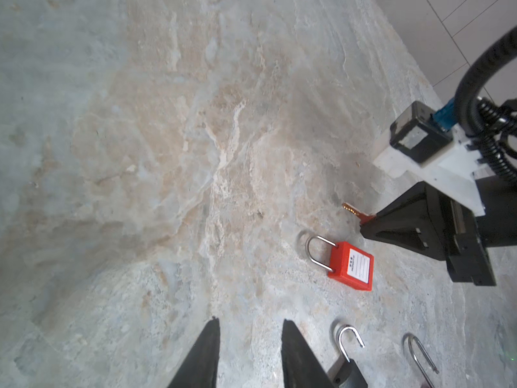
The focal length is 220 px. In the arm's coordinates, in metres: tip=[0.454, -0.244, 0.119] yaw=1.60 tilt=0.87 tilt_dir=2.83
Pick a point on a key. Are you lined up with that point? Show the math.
Key: pixel (350, 209)
Where the gripper would land if lowered vertically: (202, 310)
Gap right in the image: about 0.185 m
Gap up in the image: about 0.106 m
Image right, in the arm's axes = (cos(yaw), sin(yaw)) = (cos(1.60), sin(1.60)) = (-0.029, 1.000)
Image up, in the arm's axes = (-sin(yaw), cos(yaw)) = (-1.000, -0.029)
Move = gap right * image right + gap up * image up = 0.185 * (-0.029, 1.000) + 0.106 * (-1.000, -0.029) = (-0.111, 0.182) m
Target = tip + move = (0.454, -0.244) + (-0.111, 0.182) = (0.343, -0.062) m
Length of the move = sqrt((-0.111)^2 + 0.182^2) = 0.213 m
Lined up (within 0.02 m)? 0.213 >= 0.02, so no
